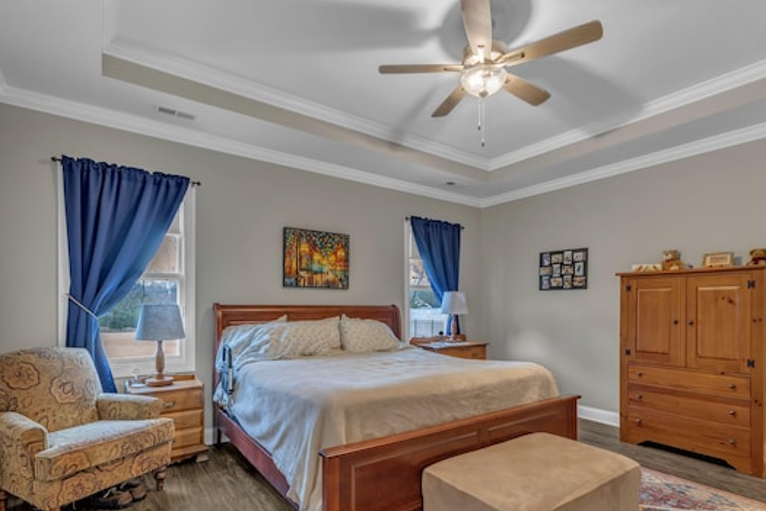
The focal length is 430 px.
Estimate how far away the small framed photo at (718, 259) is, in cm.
365.8
